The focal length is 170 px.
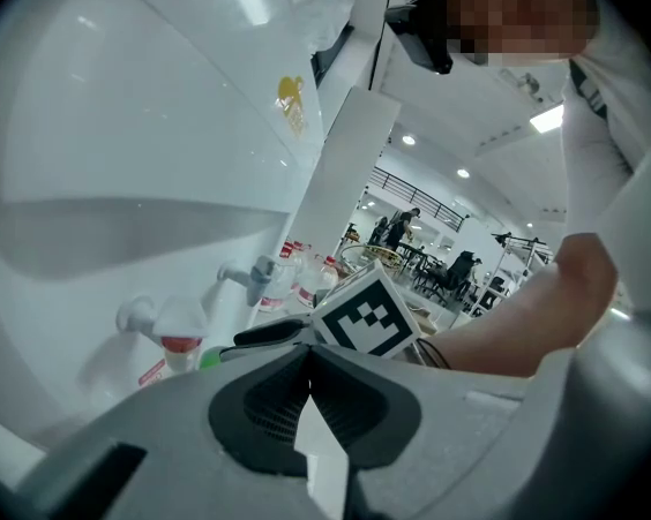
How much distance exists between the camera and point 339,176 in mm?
1239

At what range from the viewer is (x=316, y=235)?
1328 mm

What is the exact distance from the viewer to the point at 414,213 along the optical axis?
13.452 ft

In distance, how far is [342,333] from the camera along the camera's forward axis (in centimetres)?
12.0

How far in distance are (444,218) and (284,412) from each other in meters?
5.99

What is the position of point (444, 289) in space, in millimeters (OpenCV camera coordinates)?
(2272, 559, 2997)

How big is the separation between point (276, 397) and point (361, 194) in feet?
4.42

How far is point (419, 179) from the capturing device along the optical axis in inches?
174.45

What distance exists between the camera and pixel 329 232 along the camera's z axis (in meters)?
1.32

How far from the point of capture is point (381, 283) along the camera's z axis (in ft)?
0.40

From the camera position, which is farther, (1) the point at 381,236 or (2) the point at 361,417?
(1) the point at 381,236

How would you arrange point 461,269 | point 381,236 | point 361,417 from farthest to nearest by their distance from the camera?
point 381,236 > point 461,269 > point 361,417

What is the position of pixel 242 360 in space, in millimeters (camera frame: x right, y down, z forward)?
(-41, 51, 75)

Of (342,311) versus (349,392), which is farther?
(342,311)

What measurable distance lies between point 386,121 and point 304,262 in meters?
1.26

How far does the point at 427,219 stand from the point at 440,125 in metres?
2.78

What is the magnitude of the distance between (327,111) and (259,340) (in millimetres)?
1576

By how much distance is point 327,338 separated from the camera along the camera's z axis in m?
0.12

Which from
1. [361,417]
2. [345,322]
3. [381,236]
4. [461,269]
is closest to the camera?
[361,417]

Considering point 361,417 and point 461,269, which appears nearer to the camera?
point 361,417

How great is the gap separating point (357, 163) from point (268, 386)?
1.41 meters

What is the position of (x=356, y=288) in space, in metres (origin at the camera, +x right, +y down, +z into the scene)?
(0.022, 0.020, 0.122)

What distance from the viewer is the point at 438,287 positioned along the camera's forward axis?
3.08 metres
